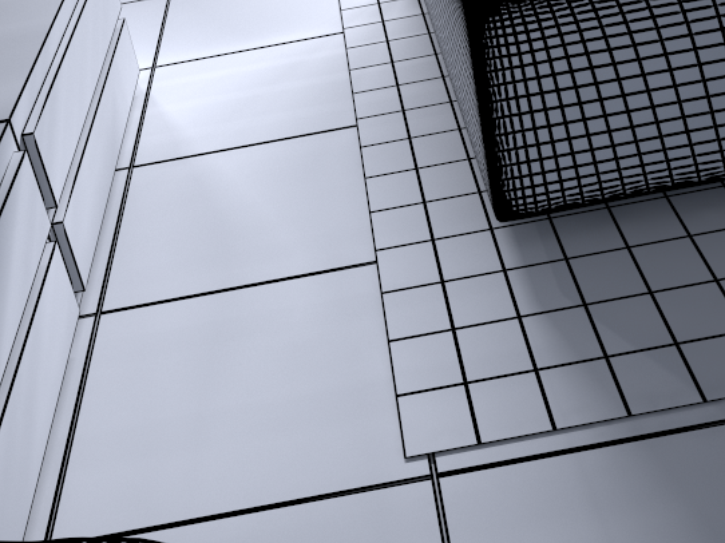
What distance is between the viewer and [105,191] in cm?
267

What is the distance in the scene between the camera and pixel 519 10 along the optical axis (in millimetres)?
2031

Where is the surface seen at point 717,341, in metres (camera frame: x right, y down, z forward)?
(0.59, 0.11, 2.00)

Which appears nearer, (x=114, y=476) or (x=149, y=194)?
(x=114, y=476)

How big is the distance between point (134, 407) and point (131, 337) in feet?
0.69

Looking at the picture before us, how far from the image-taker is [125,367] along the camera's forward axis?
2232 millimetres

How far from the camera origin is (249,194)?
105 inches

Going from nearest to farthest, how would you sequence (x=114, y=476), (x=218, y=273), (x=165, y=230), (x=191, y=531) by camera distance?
(x=191, y=531) → (x=114, y=476) → (x=218, y=273) → (x=165, y=230)

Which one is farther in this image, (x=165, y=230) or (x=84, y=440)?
(x=165, y=230)

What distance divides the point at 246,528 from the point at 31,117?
0.91m

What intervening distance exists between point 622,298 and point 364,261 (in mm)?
527

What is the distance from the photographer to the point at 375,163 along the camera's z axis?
2.69 metres

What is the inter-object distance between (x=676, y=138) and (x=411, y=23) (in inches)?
51.3

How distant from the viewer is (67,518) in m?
1.94

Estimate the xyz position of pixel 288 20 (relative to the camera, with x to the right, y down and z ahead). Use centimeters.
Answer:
(-23, -76, 352)

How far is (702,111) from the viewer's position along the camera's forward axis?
7.12 feet

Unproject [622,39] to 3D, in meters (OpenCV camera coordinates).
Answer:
(0.47, -0.41, 2.08)

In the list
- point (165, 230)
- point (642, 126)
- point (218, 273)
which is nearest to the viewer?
point (642, 126)

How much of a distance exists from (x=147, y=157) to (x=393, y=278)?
0.90m

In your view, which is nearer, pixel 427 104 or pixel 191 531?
pixel 191 531

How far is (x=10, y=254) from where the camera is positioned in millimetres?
1969

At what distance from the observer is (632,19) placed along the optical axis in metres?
2.06

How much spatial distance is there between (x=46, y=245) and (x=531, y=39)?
0.98 metres
